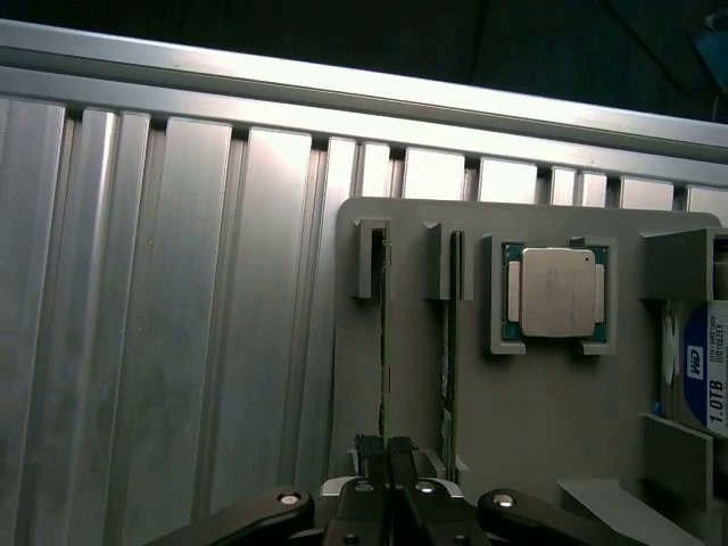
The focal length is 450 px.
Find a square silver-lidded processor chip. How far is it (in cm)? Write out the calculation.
Location: (557, 275)
Endpoints: (557, 248), (557, 337)
Span in the image = 337 - 248 = 89 px
Real span: about 4.3 cm
Depth = focal length * real span / span in the image = 450 * 4.3 / 89 = 21.7 cm
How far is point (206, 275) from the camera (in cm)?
22.0
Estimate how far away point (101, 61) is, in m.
0.217
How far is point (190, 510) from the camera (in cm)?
21.4
